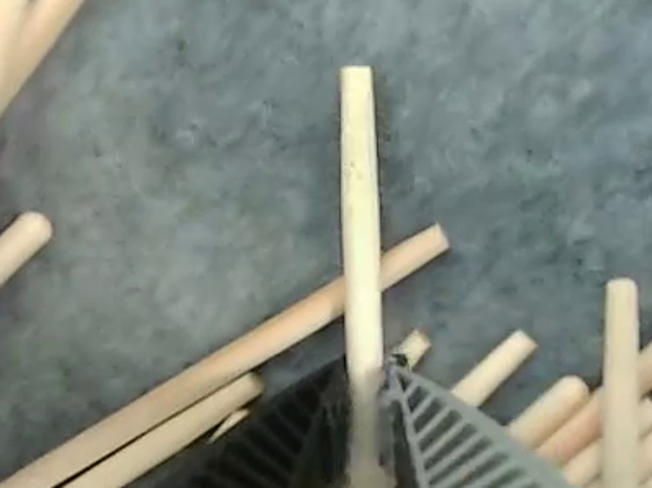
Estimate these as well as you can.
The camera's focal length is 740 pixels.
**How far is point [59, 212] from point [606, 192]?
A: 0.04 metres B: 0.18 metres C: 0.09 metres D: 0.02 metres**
C

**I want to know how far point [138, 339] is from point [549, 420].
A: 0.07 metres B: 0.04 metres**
A

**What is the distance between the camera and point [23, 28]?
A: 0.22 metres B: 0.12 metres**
B

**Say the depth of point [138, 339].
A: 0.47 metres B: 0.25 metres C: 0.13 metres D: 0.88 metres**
C

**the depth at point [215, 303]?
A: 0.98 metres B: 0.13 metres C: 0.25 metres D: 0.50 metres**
B

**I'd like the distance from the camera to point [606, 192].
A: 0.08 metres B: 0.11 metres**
B

